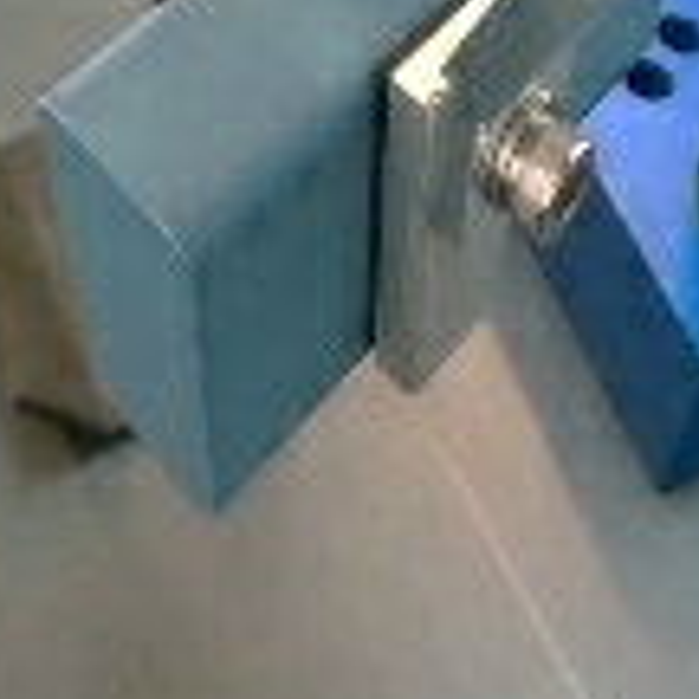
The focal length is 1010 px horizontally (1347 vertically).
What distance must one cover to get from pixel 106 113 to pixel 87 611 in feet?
0.73

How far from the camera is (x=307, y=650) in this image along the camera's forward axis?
308mm

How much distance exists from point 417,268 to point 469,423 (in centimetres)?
23.7

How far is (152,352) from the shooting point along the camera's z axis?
118 mm

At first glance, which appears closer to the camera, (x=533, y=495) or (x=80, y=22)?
(x=533, y=495)

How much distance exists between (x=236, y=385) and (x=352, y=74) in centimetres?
3.0

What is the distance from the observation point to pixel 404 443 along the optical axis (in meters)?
0.35

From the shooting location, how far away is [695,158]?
1.172 feet

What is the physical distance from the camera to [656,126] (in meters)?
0.36

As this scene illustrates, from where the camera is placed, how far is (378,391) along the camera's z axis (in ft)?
1.18

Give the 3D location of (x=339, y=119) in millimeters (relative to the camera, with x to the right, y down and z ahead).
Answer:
(-1, -19, 112)

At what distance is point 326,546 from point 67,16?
0.23 meters

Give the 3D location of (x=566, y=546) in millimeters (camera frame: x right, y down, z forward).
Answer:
(71, 49, 334)

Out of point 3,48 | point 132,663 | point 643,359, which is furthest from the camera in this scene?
point 3,48

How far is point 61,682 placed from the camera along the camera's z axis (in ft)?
0.97

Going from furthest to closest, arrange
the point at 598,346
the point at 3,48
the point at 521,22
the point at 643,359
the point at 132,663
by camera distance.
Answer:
the point at 3,48, the point at 598,346, the point at 643,359, the point at 132,663, the point at 521,22

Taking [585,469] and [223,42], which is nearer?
[223,42]

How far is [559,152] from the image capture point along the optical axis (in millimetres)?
112

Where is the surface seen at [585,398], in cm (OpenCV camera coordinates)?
(8.4, 1.3, 36.5)

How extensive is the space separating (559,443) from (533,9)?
255mm

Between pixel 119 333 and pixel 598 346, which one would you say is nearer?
pixel 119 333

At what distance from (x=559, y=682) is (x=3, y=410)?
7.77 inches

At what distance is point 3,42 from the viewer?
1.441 feet
